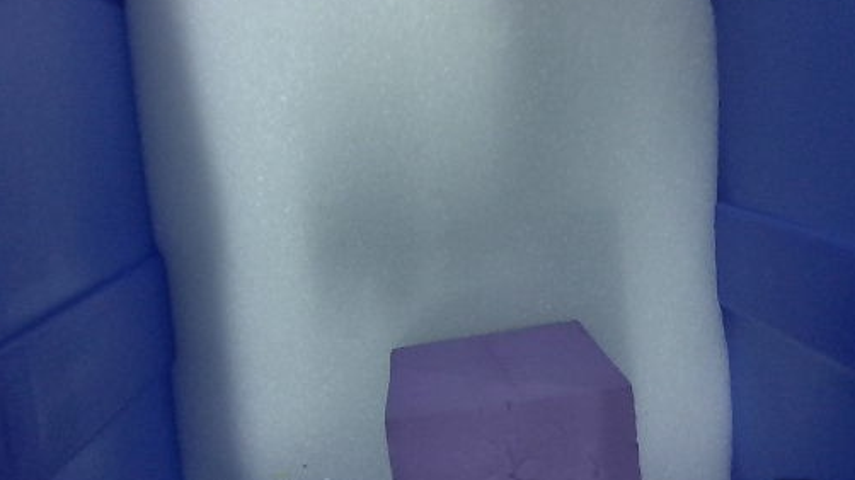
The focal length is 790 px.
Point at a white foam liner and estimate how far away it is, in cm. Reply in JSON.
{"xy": [409, 118], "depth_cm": 23.1}
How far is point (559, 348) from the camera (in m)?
0.217
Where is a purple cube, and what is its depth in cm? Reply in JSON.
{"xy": [516, 468], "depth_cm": 18.4}
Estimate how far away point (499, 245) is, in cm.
23.7
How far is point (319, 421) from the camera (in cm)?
23.8
